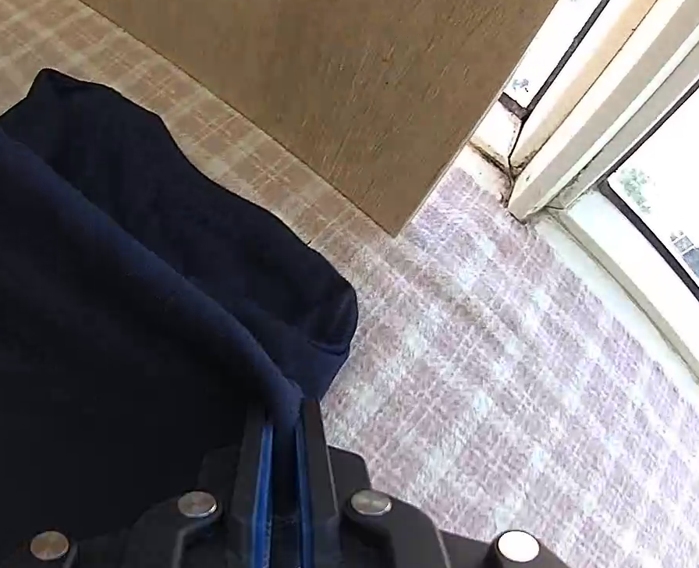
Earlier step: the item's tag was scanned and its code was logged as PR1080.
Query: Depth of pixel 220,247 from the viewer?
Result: 9.1 inches
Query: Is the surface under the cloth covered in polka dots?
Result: No, it has a plaid pattern.
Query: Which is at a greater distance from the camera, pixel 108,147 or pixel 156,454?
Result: Pixel 108,147
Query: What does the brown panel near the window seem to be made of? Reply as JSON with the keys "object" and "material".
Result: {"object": "brown panel", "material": "wood"}
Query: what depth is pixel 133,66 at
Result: 11.4 inches
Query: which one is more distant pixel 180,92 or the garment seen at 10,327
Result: Pixel 180,92
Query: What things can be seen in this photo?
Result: Dark blue cloth, gripper jaws, plaid surface, brown panel, window frame
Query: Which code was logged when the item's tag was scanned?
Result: The logged code was PR1080.
